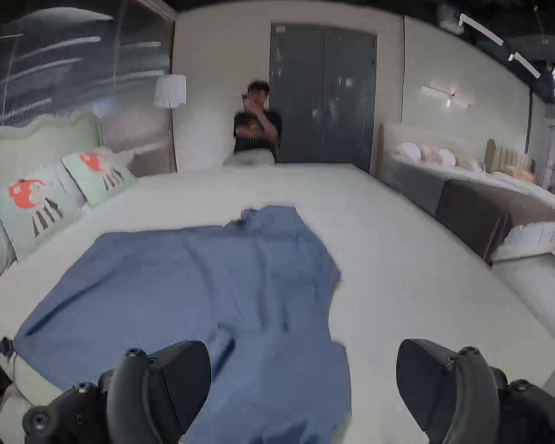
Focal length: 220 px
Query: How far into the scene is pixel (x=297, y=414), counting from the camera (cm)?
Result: 14.5
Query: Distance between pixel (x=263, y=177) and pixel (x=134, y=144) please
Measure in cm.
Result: 179.5
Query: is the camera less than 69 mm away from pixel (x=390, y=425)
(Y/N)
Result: N
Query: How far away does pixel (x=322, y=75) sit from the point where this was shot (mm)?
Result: 2459
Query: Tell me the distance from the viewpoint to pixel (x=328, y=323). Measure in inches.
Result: 10.2
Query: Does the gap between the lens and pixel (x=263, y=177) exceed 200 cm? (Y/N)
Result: N
